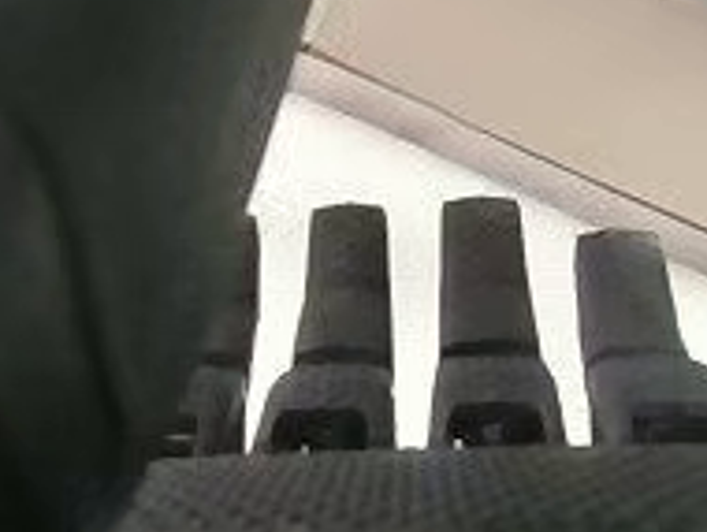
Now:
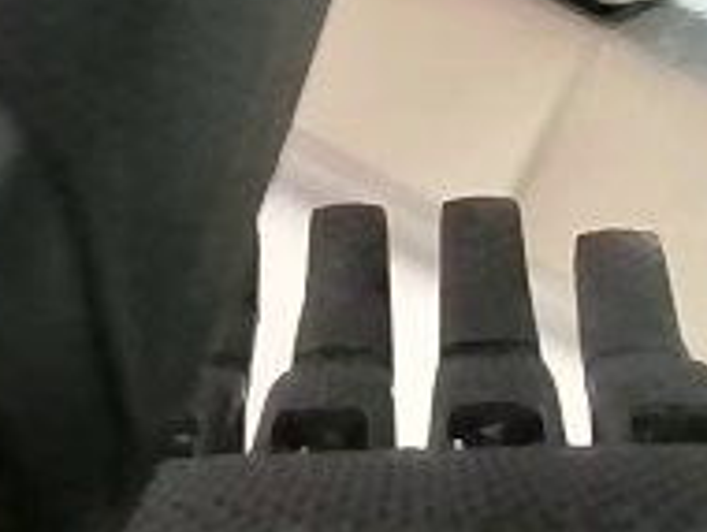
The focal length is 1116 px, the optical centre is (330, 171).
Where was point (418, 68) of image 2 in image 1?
out of view
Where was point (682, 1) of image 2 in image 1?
out of view
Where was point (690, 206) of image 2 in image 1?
out of view
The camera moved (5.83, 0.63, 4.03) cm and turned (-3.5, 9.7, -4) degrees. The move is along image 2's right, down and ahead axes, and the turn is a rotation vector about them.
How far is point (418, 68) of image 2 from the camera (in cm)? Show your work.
In image 1: out of view, so can't triangulate
Estimated depth: about 40.3 cm
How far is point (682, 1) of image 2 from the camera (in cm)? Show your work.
In image 1: out of view, so can't triangulate
Estimated depth: about 57.4 cm
